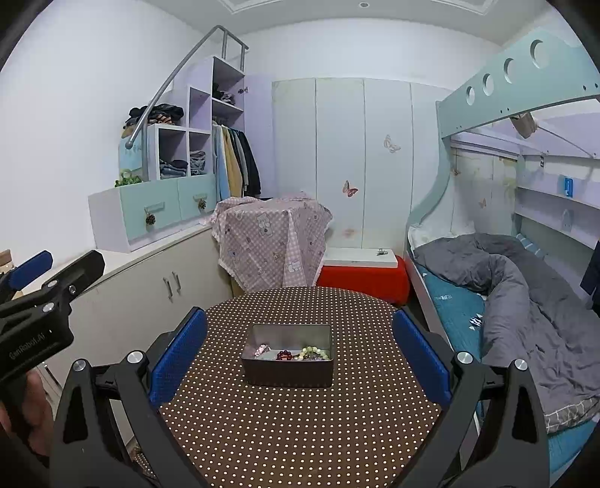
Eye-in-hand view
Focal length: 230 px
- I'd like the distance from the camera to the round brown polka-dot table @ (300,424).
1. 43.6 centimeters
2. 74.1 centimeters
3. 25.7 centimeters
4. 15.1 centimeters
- 3
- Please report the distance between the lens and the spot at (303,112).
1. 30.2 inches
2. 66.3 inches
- 2
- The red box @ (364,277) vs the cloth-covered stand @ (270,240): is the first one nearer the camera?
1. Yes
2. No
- 2
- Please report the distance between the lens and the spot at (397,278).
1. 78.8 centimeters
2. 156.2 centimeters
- 2
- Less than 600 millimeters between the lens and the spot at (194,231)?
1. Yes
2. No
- 2
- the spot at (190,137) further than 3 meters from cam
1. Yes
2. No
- 2
